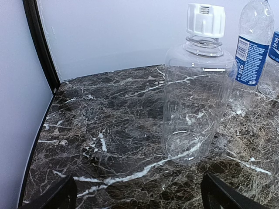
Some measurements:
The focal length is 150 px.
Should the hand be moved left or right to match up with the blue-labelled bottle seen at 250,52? Right
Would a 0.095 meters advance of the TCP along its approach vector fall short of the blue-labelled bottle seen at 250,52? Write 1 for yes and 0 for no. 1
